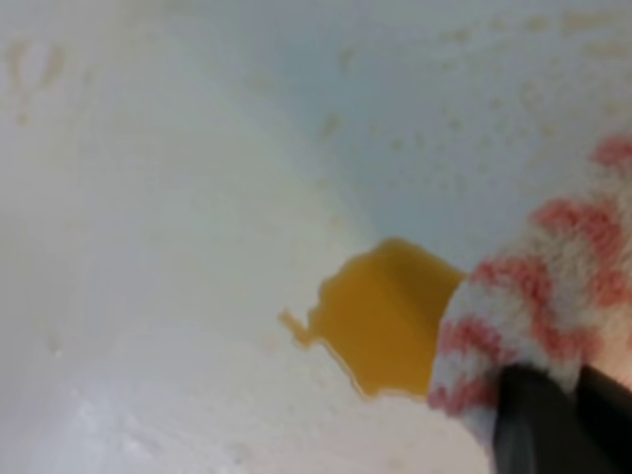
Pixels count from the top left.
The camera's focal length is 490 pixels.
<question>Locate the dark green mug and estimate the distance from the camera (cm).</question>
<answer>I'd need a view that shows the dark green mug, and this one doesn't.</answer>
